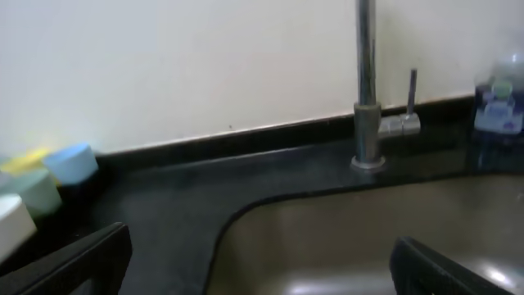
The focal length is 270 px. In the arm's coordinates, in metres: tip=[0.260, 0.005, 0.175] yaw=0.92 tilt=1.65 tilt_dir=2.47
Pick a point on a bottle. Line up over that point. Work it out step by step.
Bottle: at (499, 107)
Going straight down, the gripper lands: below the picture
Offset right in the picture: about 0.258 m
Offset up in the picture: about 0.260 m
Picture right, in the arm's axes = (cos(yaw), sin(yaw)) = (cos(0.92), sin(0.92)) = (0.606, 0.796)
Picture up, in the arm's axes = (-sin(yaw), cos(yaw)) = (-0.796, 0.606)
Move = offset right * picture right + offset up * picture up = 0.258 * (0.606, 0.796) + 0.260 * (-0.796, 0.606) = (-0.051, 0.363) m
New position = tip + move = (0.260, 0.005) + (-0.051, 0.363) = (0.209, 0.368) m
Distance to move = sqrt((-0.051)^2 + 0.363^2) = 0.367 m
Already lined up (within 0.02 m)? 0.367 >= 0.02, so no
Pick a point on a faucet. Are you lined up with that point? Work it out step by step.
Faucet: at (366, 91)
Going straight down, the gripper lands: below the picture
Offset right in the picture: about 0.100 m
Offset up in the picture: about 0.251 m
Picture right, in the arm's axes = (cos(yaw), sin(yaw)) = (cos(0.92), sin(0.92)) = (0.606, 0.796)
Picture up, in the arm's axes = (-sin(yaw), cos(yaw)) = (-0.796, 0.606)
Move = offset right * picture right + offset up * picture up = 0.100 * (0.606, 0.796) + 0.251 * (-0.796, 0.606) = (-0.139, 0.232) m
New position = tip + move = (0.260, 0.005) + (-0.139, 0.232) = (0.121, 0.237) m
Distance to move = sqrt((-0.139)^2 + 0.232^2) = 0.270 m
Lined up (within 0.02 m)? 0.270 >= 0.02, so no
